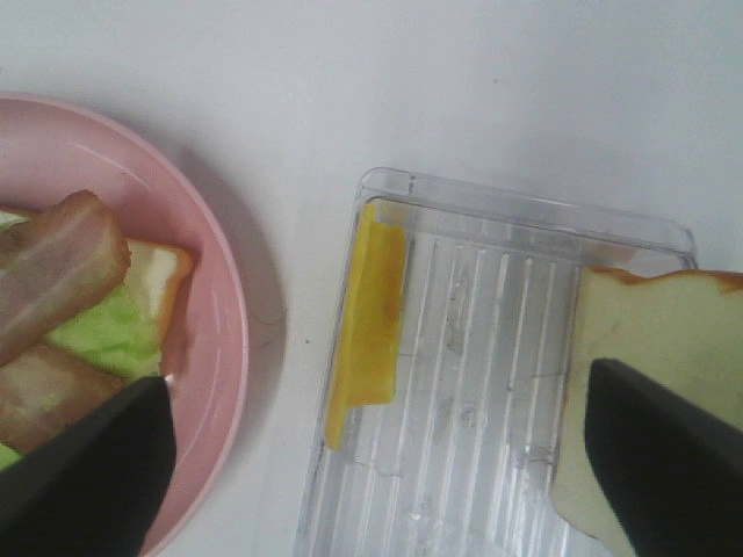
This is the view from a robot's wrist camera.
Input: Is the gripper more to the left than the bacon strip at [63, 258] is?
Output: No.
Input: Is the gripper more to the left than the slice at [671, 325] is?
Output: Yes.
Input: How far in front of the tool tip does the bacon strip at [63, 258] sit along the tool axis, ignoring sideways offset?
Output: ~11.4 cm.
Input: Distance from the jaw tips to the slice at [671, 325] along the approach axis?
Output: ~6.9 cm.
